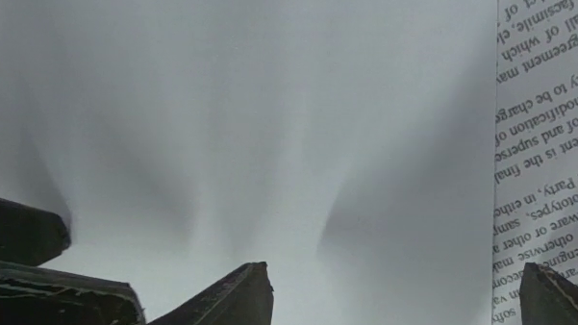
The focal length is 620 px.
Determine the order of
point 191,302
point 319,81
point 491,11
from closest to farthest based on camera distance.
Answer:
point 191,302 < point 491,11 < point 319,81

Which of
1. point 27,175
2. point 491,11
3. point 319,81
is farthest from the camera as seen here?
point 27,175

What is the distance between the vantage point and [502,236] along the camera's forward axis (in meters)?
0.149

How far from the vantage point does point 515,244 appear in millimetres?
148

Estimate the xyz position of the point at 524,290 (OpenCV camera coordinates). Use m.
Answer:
(0.053, 0.029, 0.133)

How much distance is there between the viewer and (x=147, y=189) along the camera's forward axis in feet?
0.624

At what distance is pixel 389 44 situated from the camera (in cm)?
15.1

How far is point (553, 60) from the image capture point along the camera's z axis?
136mm

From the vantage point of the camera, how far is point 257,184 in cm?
17.5

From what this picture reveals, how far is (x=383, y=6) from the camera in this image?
5.90 inches

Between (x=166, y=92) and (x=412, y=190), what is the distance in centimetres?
7.3

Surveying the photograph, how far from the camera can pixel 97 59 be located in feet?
0.615

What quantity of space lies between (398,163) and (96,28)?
9.3 cm

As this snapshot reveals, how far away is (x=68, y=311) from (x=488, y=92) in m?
0.106

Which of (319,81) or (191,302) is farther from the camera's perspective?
(319,81)

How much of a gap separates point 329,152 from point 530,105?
0.053 m

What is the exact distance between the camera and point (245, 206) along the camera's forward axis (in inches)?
7.00

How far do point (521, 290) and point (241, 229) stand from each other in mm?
81

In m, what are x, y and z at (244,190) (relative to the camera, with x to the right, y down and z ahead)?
(-0.011, 0.008, 0.177)

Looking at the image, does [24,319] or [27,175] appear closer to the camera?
[24,319]

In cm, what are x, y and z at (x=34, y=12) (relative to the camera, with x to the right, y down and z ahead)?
(-7.1, -4.2, 19.3)

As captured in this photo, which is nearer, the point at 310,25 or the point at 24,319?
the point at 24,319

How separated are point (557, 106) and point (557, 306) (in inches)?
2.10
